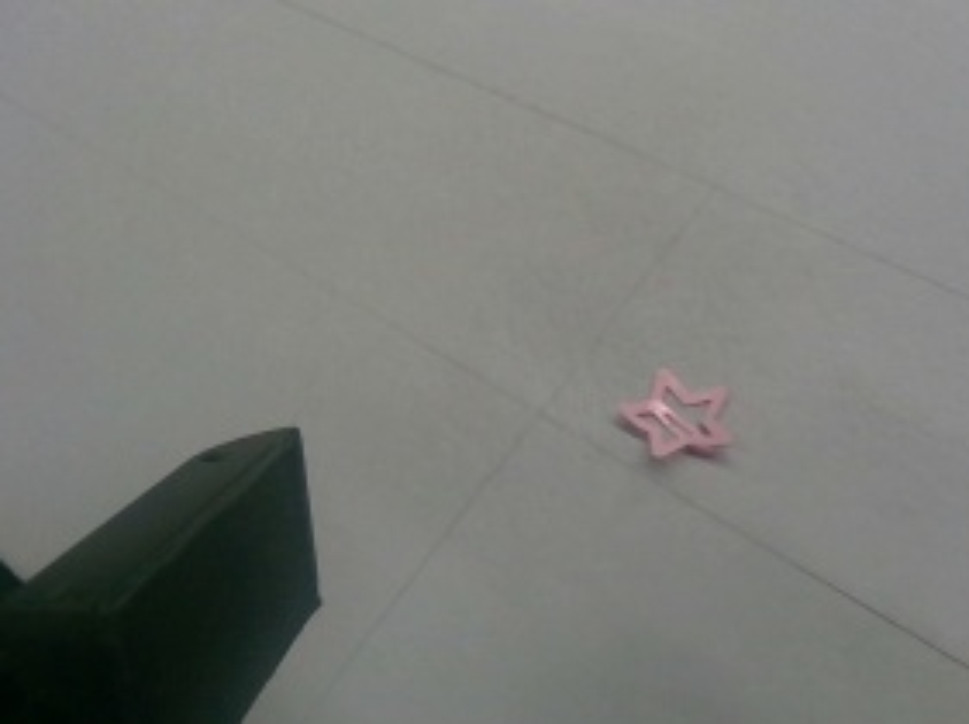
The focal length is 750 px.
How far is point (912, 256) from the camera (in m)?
0.217
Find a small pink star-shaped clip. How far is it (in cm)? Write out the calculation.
Pixel: (677, 436)
Opposite edges: (622, 416), (722, 409)
Apparent size = √((722 - 622)² + (416 - 409)²) = 100 px
True size ≈ 2.6 cm
Distance from the camera = focal length · true size / apparent size = 750 · 2.6 / 100 = 19.5 cm
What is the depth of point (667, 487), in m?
0.190
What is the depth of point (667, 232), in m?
0.226
